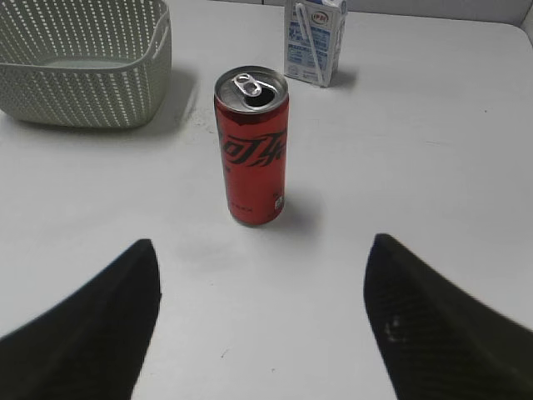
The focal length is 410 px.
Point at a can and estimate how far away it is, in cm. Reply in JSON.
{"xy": [251, 93], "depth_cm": 28.7}
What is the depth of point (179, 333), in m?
0.32
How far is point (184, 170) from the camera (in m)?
0.43
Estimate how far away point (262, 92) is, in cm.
29.0
